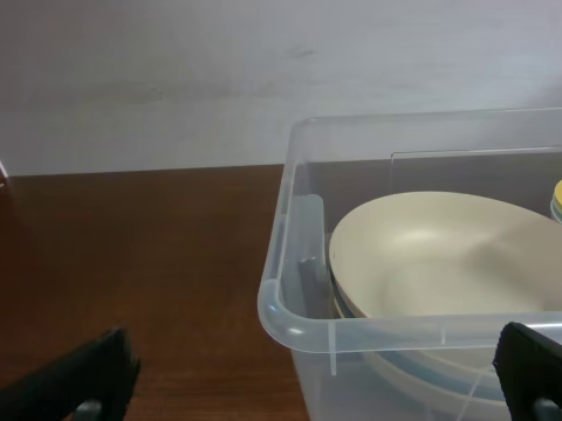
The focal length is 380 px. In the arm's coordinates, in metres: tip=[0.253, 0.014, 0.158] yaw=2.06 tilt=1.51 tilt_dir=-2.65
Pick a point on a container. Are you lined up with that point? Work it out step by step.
Container: at (499, 156)
Spot straight below the gripper: below the image
Offset right in the image ≈ 0.181 m
Offset up in the image ≈ 0.302 m
Image right, in the arm's axes = (cos(yaw), sin(yaw)) = (cos(2.06), sin(2.06)) = (-0.470, 0.883)
Image up, in the arm's axes = (-sin(yaw), cos(yaw)) = (-0.883, -0.470)
Move = offset right * image right + offset up * image up = 0.181 * (-0.470, 0.883) + 0.302 * (-0.883, -0.470) = (-0.352, 0.018) m
Target = tip + move = (0.253, 0.014) + (-0.352, 0.018) = (-0.099, 0.032) m
Distance to move = sqrt((-0.352)^2 + 0.018^2) = 0.352 m
Lined up (within 0.02 m)? 0.352 >= 0.02, so no
